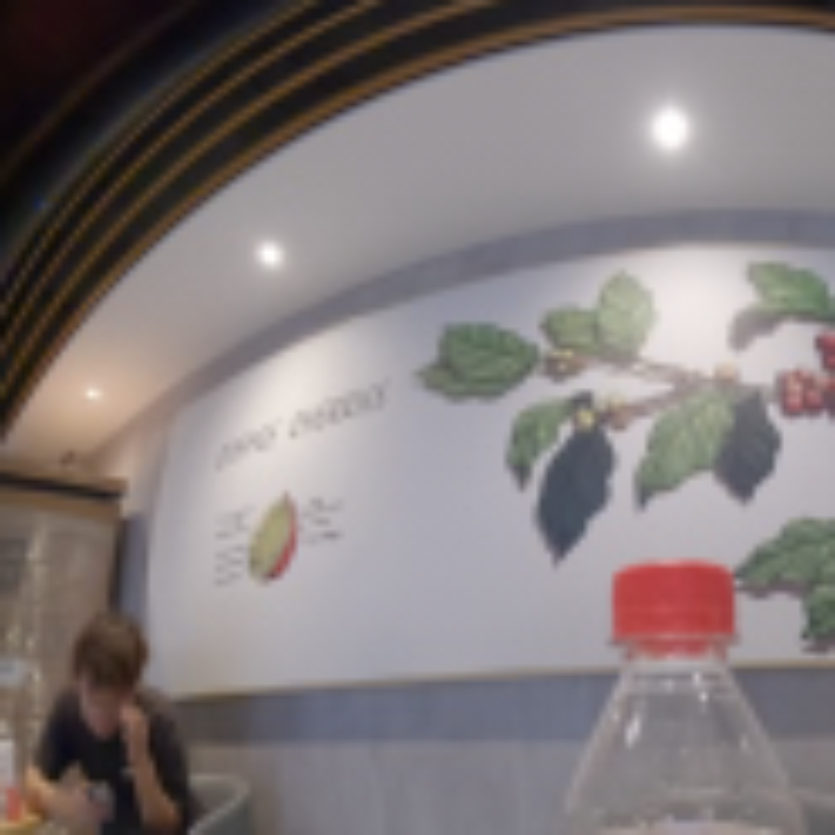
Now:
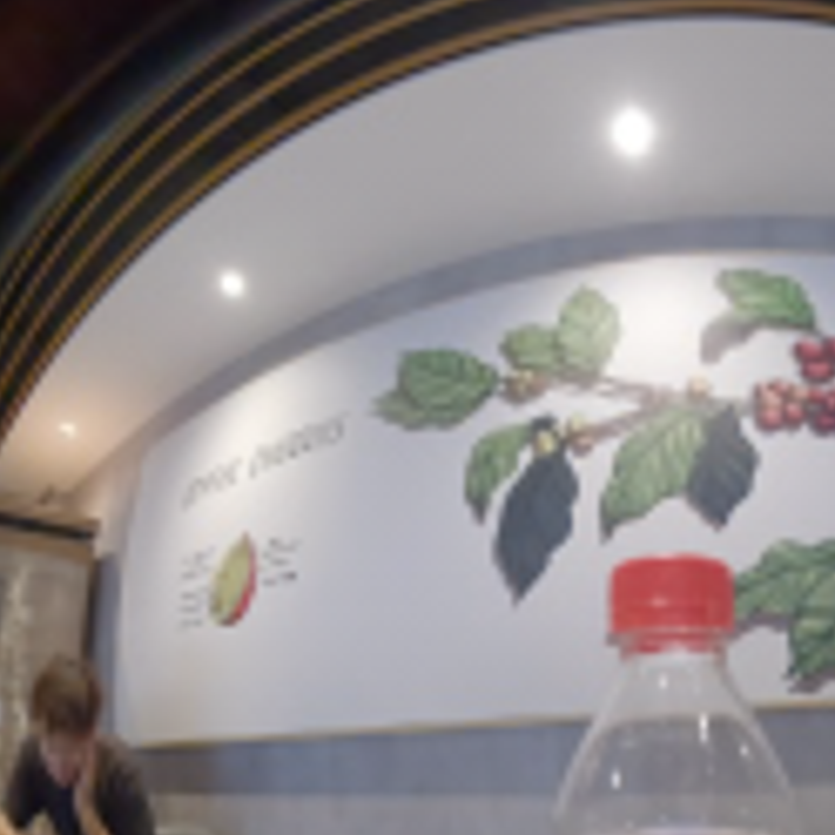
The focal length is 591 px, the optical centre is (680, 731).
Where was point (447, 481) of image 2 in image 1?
[489, 449]
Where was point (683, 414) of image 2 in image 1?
[712, 397]
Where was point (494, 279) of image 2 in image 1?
[533, 259]
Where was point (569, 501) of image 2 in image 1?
[607, 473]
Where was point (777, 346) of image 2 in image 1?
[801, 337]
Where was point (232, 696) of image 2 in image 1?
[271, 649]
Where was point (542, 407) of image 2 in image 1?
[581, 384]
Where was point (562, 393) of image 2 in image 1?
[600, 372]
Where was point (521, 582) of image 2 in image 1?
[562, 545]
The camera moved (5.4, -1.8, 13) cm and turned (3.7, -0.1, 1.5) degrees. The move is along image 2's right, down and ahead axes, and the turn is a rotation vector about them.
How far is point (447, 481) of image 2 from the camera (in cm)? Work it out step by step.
In image 1: (489, 449)
Lens distortion: too large to triangulate
Depth by eye ~ 122.1 cm
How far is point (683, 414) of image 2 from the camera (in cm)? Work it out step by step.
In image 1: (712, 397)
Lens distortion: too large to triangulate
Depth by eye ~ 118.6 cm
